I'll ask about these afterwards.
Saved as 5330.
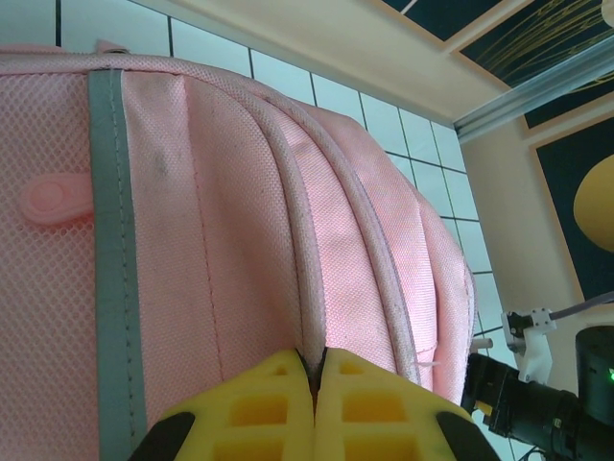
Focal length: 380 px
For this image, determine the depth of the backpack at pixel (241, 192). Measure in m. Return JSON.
{"value_m": 0.119}

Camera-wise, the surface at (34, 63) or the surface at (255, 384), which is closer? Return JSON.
{"value": "surface at (255, 384)"}

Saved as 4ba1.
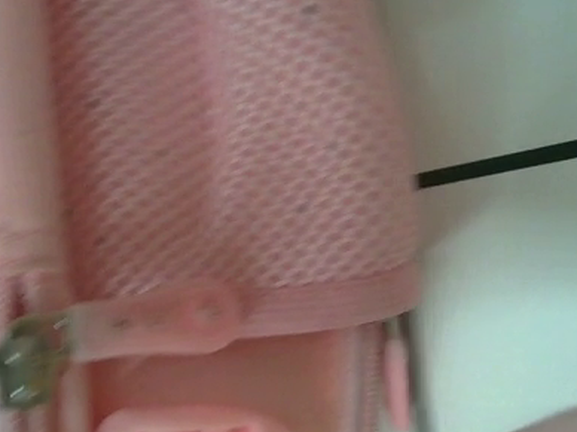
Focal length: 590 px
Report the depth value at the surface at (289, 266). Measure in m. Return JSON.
{"value_m": 0.128}

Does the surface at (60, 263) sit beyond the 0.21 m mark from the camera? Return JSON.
{"value": false}

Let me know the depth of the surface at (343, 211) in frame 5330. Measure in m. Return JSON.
{"value_m": 0.125}

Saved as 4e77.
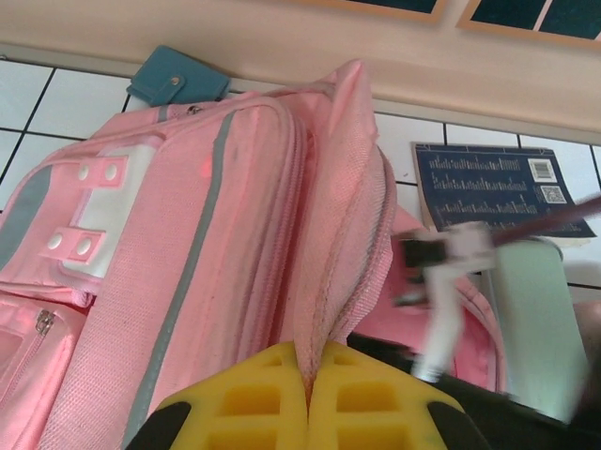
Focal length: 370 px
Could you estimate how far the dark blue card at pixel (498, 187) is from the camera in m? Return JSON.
{"value_m": 0.443}

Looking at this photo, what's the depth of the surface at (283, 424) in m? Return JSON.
{"value_m": 0.058}

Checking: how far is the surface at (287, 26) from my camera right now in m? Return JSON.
{"value_m": 0.421}

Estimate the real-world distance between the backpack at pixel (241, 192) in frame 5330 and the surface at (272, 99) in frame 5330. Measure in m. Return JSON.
{"value_m": 0.037}

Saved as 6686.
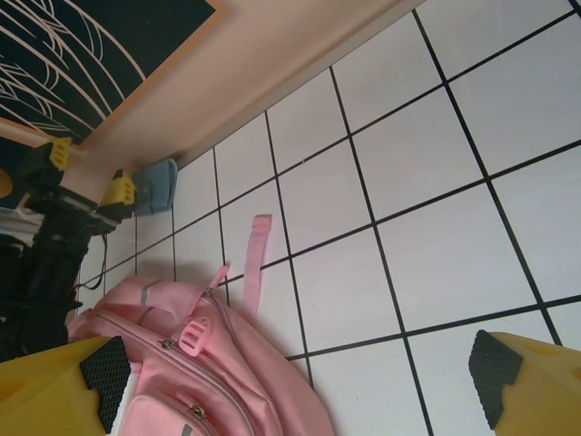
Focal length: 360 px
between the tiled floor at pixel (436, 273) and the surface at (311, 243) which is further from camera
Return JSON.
{"value": "surface at (311, 243)"}

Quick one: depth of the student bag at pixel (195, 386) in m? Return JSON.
{"value_m": 0.341}

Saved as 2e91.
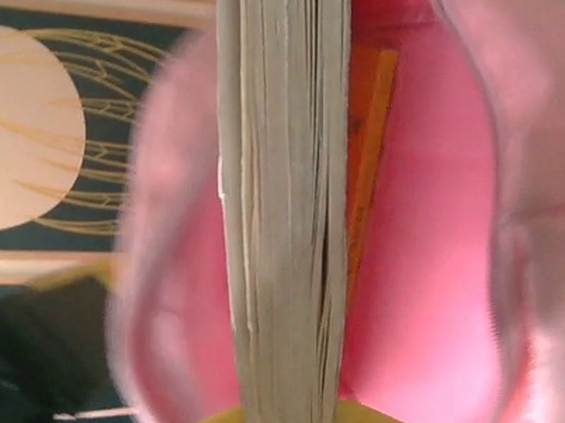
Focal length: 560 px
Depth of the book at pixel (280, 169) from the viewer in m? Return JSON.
{"value_m": 0.065}

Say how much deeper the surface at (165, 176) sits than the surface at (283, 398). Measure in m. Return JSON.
{"value_m": 0.157}

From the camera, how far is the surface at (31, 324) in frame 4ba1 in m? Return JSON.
{"value_m": 0.115}

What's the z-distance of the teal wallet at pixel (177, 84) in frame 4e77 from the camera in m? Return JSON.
{"value_m": 0.444}

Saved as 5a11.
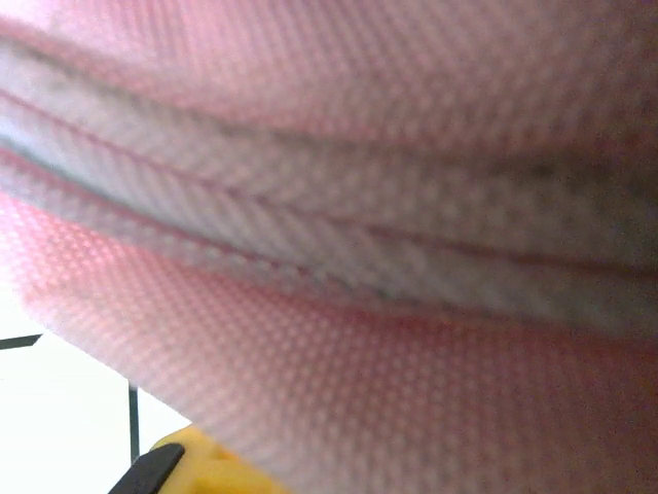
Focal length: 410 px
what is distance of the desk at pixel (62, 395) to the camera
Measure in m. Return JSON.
{"value_m": 0.137}

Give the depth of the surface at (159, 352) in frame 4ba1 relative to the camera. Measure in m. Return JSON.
{"value_m": 0.122}

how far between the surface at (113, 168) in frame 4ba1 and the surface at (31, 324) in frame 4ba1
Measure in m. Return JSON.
{"value_m": 0.037}

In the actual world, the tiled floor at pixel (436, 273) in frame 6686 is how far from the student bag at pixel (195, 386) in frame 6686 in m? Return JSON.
{"value_m": 0.244}

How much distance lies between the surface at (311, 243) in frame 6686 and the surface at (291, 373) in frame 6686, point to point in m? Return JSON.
{"value_m": 0.126}

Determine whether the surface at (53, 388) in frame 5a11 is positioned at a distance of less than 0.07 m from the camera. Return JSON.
{"value": false}

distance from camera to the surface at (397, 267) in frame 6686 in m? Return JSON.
{"value_m": 0.310}

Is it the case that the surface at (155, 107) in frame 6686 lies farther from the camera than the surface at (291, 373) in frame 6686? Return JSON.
{"value": true}

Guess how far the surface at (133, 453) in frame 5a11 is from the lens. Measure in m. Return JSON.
{"value_m": 0.122}

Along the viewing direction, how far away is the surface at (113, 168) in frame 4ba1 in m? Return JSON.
{"value_m": 0.128}

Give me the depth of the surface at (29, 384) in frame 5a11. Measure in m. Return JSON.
{"value_m": 0.143}

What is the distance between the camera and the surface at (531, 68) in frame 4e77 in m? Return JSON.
{"value_m": 0.432}

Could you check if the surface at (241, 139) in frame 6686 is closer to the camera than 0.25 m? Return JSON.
{"value": false}

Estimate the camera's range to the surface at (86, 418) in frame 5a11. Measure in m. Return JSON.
{"value_m": 0.131}

